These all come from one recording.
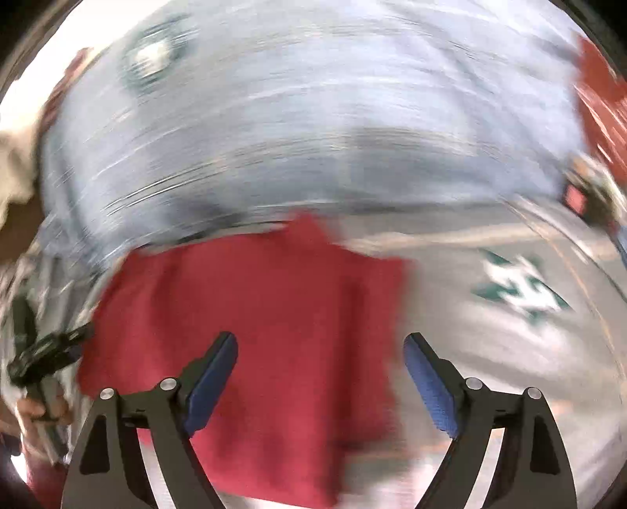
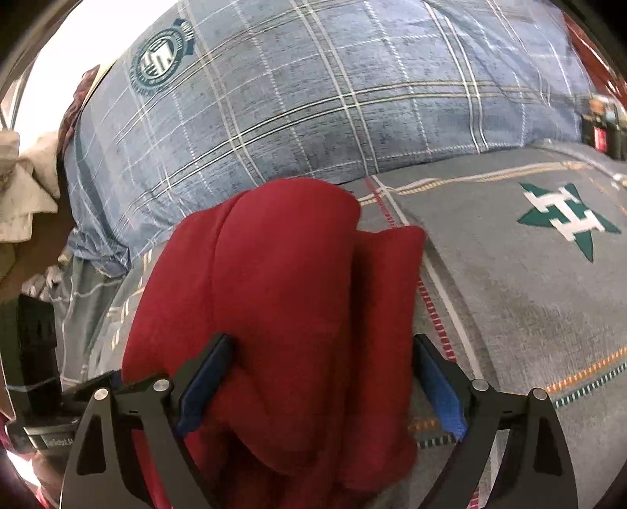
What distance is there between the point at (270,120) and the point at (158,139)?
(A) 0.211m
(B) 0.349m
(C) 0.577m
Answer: (A)
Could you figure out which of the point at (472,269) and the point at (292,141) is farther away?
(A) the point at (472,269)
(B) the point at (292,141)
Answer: (B)
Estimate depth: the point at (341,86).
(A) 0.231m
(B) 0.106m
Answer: (A)
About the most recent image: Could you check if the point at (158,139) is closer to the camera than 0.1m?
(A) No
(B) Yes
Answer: (A)
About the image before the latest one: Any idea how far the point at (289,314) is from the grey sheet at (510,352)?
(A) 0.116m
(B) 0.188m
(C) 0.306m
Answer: (B)
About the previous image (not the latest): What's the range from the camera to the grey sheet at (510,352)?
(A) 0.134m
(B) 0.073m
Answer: (A)
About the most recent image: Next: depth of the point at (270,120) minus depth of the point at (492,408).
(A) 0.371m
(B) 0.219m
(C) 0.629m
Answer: (B)
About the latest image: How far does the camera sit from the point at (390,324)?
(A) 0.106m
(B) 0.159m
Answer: (A)
